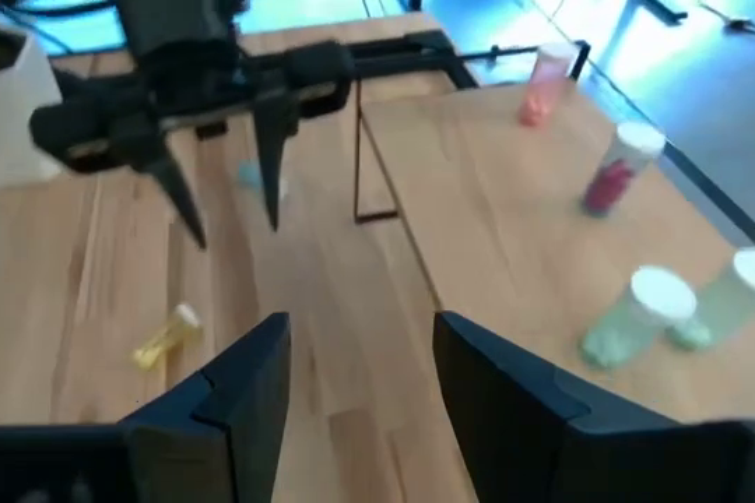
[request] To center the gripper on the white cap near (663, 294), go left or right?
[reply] Hmm, right.
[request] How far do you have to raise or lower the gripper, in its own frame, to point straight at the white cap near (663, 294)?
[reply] The up/down offset of the white cap near (663, 294) from the tool axis, in the gripper frame, is 31 mm down.
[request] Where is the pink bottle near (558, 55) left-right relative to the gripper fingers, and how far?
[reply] That's 155 mm right.
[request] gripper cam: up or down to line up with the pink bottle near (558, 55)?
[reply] Head up to aim at the pink bottle near (558, 55).
